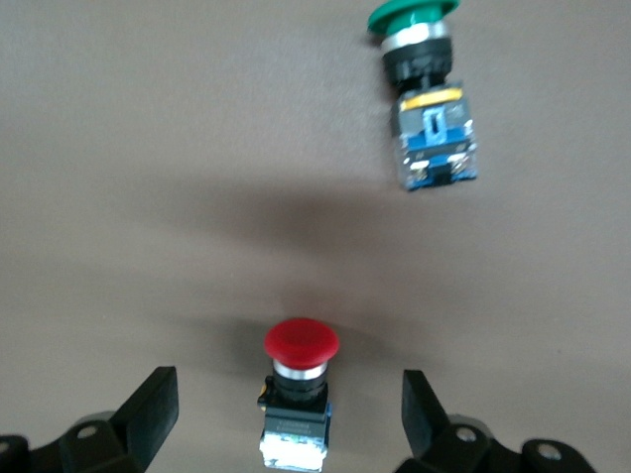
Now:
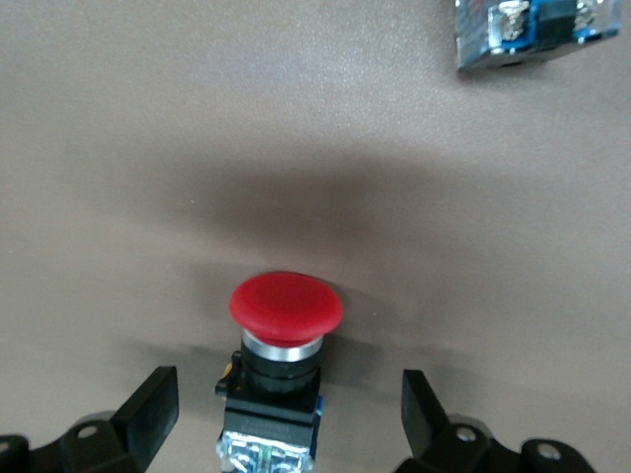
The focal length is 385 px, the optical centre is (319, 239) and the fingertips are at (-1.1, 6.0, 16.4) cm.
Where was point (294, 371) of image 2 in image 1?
[310, 386]
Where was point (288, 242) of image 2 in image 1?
[298, 297]
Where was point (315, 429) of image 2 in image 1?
[327, 426]
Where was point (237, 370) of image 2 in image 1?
[270, 388]
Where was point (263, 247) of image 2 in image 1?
[281, 302]
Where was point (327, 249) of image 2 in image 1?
[326, 300]
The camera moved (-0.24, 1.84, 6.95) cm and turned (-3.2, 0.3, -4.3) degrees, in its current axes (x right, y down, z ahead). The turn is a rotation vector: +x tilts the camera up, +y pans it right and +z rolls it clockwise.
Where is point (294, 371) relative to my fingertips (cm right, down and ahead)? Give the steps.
In image 1: (310, 386)
Lens distortion: small
Corrected for the turn = (310, 386) rotated by (3.2, -0.3, 4.3) degrees = (298, 361)
Disparity in y = 361 - 371 = -10 px
Pixels from centre = 361 - 239 = 122 px
Depth = (focal length · move down - pixels from centre · move ahead) / disparity = (385 · 1.84 - 122 · 6.95) / (-10) = (708.4 - 847.9) / (-10) = -139.5 / (-10) = 13.9 cm
Right of the camera = (x - centre x) · depth / focal length = (294 - 319) · 13.9 / 385 = -0.9 cm
Down from the camera = (y - centre y) · depth / focal length = (371 - 239) · 13.9 / 385 = 4.8 cm
Offset = (right, down, depth) - fingertips = (-0.9, 4.8, 13.9) - (-1.1, 6.0, 16.4) = (0.2, -1.2, -2.5) cm
Between the fingers? maybe
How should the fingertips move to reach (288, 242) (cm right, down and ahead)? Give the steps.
In image 1: (298, 297)
Lens distortion: small
Corrected for the turn = (298, 297) rotated by (3.2, -0.3, 4.3) degrees = (293, 273)
Disparity in y = 273 - 242 = 31 px
Pixels from centre = 273 - 239 = 34 px
Depth = (focal length · move down - pixels from centre · move ahead) / disparity = (385 · 1.84 - 34 · 6.95) / 31 = (708.4 - 236.3) / 31 = 472.1 / 31 = 15.2 cm
Right of the camera = (x - centre x) · depth / focal length = (288 - 319) · 15.2 / 385 = -1.2 cm
Down from the camera = (y - centre y) · depth / focal length = (242 - 239) · 15.2 / 385 = 0.1 cm
Offset = (right, down, depth) - fingertips = (-1.2, 0.1, 15.2) - (-1.1, 6.0, 16.4) = (-0.1, -5.9, -1.2) cm
Between the fingers? no
